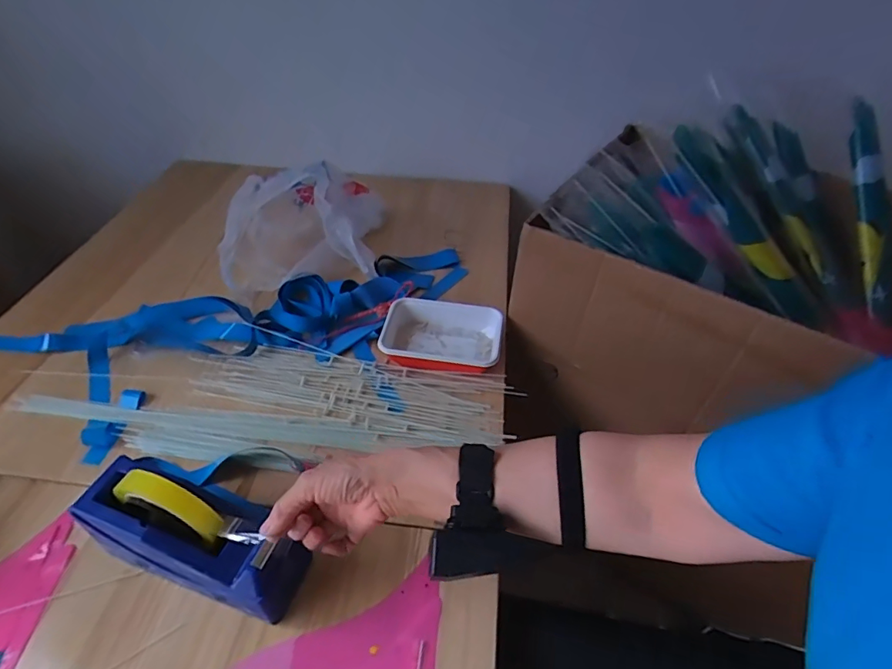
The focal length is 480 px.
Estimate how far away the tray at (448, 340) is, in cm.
70.3
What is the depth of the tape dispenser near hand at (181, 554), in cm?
45.7
